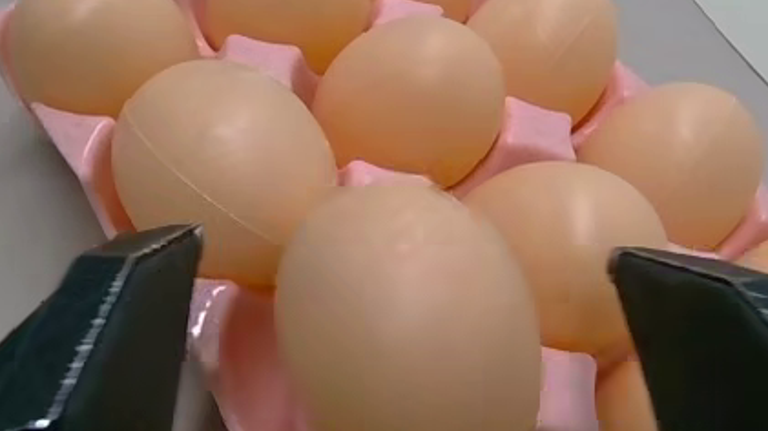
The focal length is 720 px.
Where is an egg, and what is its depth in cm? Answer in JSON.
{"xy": [407, 325], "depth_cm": 8.3}
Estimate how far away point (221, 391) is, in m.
0.107
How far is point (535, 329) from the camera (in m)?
0.095
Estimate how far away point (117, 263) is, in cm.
7.4
